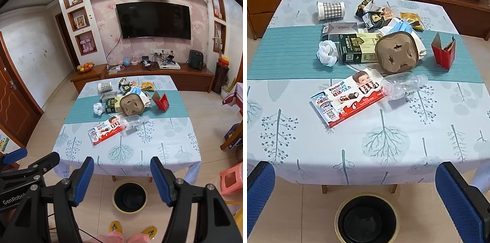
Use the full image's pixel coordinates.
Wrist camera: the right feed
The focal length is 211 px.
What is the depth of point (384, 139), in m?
0.419
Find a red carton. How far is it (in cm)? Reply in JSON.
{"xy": [444, 51], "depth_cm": 48.1}
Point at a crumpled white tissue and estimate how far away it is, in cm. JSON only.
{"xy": [327, 52], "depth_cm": 49.1}
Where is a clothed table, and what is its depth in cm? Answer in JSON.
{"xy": [388, 148], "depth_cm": 40.8}
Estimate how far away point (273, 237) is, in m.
0.816
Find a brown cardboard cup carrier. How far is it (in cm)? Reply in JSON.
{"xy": [398, 53], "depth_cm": 45.6}
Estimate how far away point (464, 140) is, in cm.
42.1
